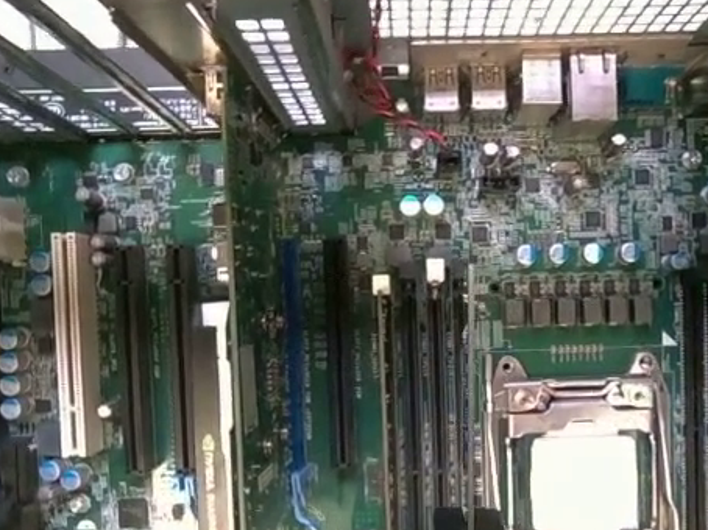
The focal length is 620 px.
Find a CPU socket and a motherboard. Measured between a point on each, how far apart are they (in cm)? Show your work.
CPU socket: pixel (580, 465), depth: about 24.5 cm
Motherboard: pixel (337, 335), depth: about 24.4 cm
Difference across the image: about 11.0 cm
Depth difference = 24.5 - 24.4 = 0.1 cm
Total distance = sqrt(difference across the image^2 + depth difference^2) = sqrt(11.0^2 + 0.1^2) = 11.0 cm
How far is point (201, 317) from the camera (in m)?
0.181
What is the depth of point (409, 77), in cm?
22.8
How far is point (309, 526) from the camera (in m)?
0.232
